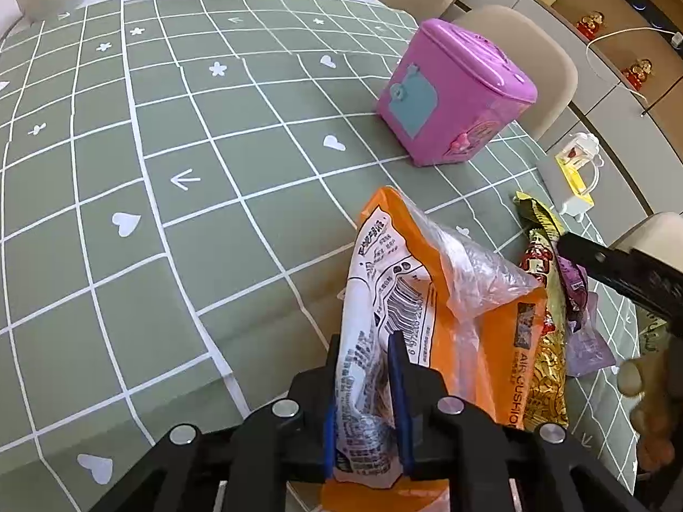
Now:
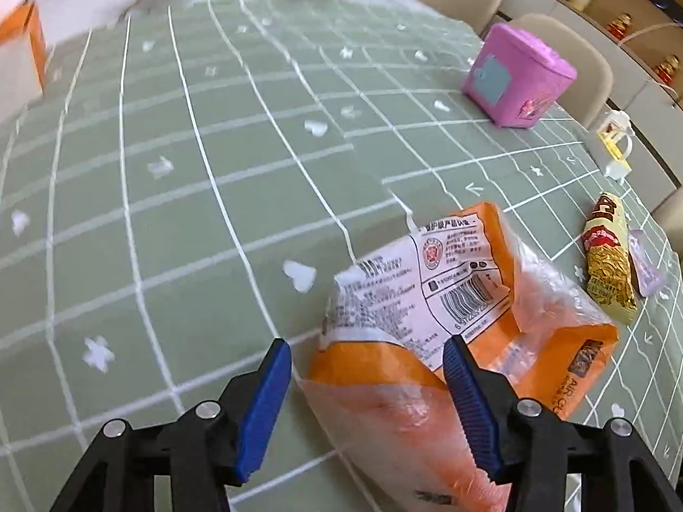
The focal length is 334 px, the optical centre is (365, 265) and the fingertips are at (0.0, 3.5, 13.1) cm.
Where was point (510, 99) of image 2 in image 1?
[436, 130]
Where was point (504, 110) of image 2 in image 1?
[426, 145]
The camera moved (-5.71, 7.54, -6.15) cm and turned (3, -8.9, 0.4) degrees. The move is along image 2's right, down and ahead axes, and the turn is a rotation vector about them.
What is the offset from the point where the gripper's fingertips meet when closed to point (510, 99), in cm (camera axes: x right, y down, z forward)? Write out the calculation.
In image 1: (436, 130)
Lens distortion: too large to triangulate
Depth by eye: about 26.3 cm
Right of the camera: about 13.5 cm
Down from the camera: about -15.5 cm
Offset = (right, down, depth) - fingertips = (13.5, -15.5, 26.3) - (0.0, 3.5, 13.1) = (13.5, -19.0, 13.2) cm
Is that point where the fingertips would close? no
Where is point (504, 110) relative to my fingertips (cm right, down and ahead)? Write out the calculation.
In image 1: (426, 145)
Lens distortion: too large to triangulate
Depth by eye: about 27.4 cm
Right of the camera: about 13.2 cm
Down from the camera: about -14.8 cm
Offset = (right, down, depth) - fingertips = (13.2, -14.8, 27.4) - (0.0, 3.5, 13.1) = (13.2, -18.3, 14.3) cm
Is that point where the fingertips would close? no
